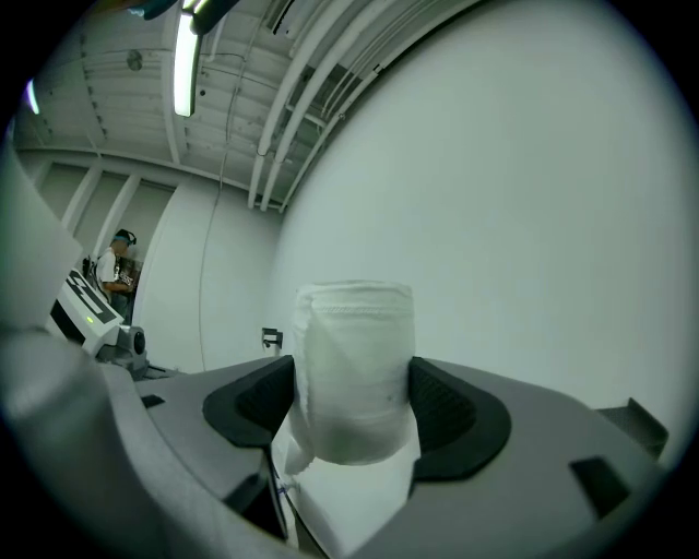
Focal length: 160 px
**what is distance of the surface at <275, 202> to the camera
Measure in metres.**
I'd estimate 2.035 m.

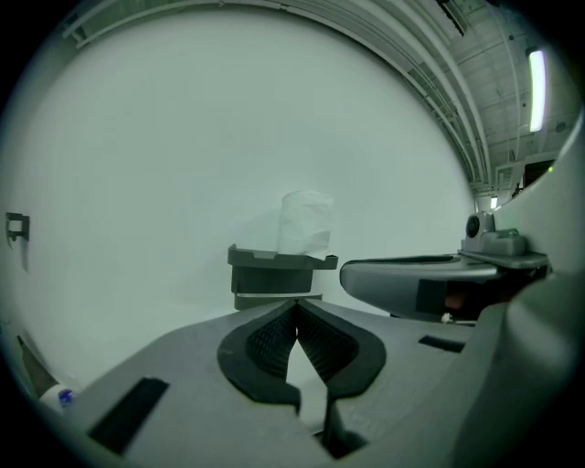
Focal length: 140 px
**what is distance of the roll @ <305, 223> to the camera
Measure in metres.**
I'd estimate 0.187 m.

